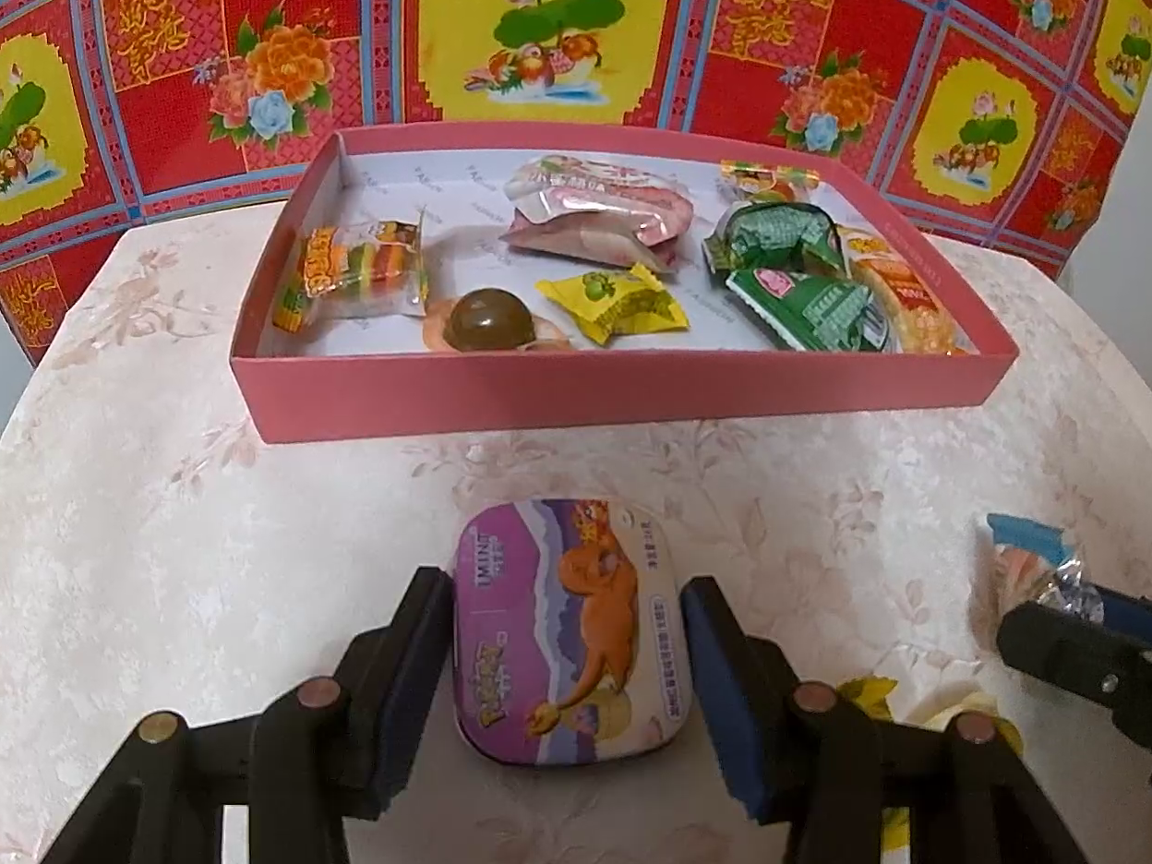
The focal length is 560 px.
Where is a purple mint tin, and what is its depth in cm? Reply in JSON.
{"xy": [572, 628], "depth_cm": 10.7}
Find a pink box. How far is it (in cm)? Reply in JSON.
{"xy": [623, 392], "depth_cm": 15.4}
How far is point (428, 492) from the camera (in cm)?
14.6
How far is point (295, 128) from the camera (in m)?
0.222
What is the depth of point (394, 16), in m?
0.192
